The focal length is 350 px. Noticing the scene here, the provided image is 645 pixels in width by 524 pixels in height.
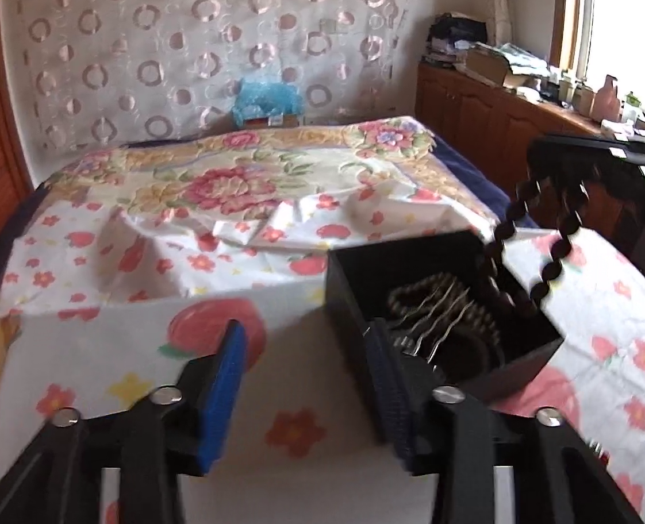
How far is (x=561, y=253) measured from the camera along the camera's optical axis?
15.4 cm

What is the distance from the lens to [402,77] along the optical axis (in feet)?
6.43

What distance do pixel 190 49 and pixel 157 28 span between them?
0.23 meters

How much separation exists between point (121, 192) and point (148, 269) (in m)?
0.52

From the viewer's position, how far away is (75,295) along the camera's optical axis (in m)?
0.55

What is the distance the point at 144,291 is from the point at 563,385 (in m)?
0.60

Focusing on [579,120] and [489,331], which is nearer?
[489,331]

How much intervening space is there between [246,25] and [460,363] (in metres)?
1.94

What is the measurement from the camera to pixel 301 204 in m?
0.91

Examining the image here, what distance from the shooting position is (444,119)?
1887 millimetres

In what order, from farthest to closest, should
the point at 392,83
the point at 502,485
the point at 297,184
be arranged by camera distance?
1. the point at 392,83
2. the point at 297,184
3. the point at 502,485

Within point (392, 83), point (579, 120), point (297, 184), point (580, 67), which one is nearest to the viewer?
point (297, 184)

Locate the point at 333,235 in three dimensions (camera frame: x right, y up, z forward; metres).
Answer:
(0.026, 0.061, 0.815)

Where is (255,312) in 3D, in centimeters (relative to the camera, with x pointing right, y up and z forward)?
(-5.3, -4.0, 27.6)

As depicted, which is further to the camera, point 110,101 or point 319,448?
point 110,101

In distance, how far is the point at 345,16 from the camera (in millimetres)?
1630

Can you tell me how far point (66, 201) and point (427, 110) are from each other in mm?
2022

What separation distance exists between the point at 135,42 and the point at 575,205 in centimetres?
200.0

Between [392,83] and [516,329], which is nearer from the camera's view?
[516,329]

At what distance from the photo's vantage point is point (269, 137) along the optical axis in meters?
1.25

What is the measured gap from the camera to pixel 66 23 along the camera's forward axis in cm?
116.0

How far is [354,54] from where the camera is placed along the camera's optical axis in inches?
70.34

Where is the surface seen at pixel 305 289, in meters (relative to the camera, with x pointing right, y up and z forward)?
(-0.014, -0.023, 0.297)
